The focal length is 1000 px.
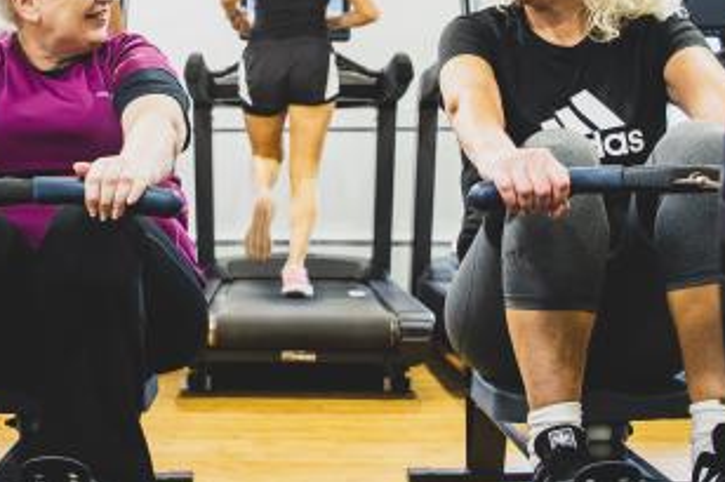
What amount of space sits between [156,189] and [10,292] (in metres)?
0.32

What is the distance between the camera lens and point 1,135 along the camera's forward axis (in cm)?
193

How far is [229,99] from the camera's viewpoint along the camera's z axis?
15.6ft

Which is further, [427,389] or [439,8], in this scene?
[439,8]

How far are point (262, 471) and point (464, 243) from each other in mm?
1146

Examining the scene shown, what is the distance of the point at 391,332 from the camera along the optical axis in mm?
3961

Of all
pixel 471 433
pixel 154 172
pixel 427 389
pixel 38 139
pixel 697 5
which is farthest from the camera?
pixel 697 5

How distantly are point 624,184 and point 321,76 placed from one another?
10.6 ft

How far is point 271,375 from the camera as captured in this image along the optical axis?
4305mm

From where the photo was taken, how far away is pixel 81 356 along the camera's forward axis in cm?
153

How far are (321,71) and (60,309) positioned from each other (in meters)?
3.18

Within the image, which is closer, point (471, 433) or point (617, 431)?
point (617, 431)

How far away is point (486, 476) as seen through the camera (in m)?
2.91

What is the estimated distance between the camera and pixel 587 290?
5.54 feet

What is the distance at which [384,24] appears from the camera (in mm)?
6638

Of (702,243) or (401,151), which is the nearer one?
(702,243)

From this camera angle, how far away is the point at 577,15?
210cm

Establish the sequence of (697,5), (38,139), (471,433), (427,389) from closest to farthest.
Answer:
1. (38,139)
2. (471,433)
3. (427,389)
4. (697,5)

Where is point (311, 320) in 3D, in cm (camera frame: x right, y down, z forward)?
(-21, 30, 398)

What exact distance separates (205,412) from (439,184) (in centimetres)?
337

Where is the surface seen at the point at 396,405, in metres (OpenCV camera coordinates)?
(0.11, 0.61, 3.94)

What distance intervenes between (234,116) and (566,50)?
4.68 metres

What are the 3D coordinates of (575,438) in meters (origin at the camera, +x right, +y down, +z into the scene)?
(0.32, 0.30, 1.67)
